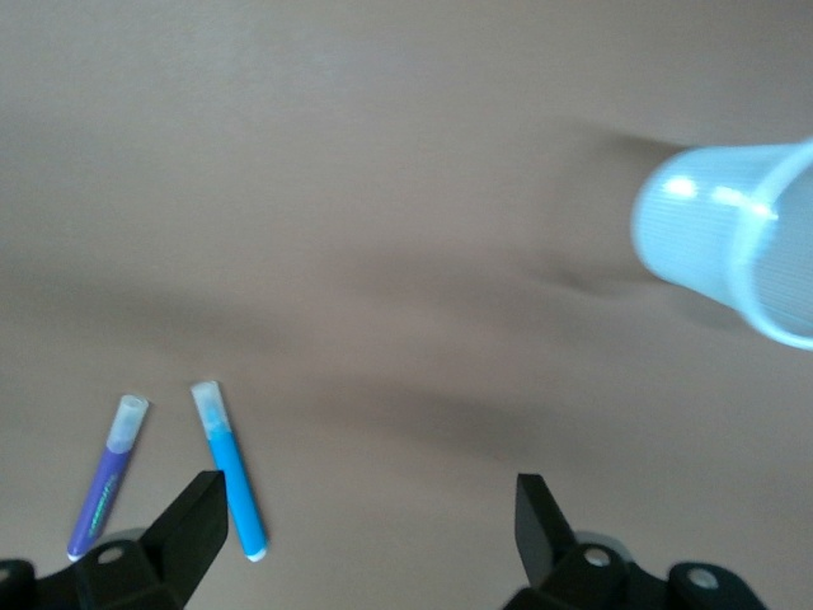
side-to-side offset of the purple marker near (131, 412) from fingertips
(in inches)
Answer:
Lining my fingers up with the purple marker near (131, 412) takes a sideways move of 6.5 in to the left.
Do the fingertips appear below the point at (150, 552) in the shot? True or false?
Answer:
False.
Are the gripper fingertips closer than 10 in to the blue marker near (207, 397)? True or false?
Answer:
True.
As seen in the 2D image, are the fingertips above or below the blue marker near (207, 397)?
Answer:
The fingertips appear below the blue marker near (207, 397) in the 2D image.
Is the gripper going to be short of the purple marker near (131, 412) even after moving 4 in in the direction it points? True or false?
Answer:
True.
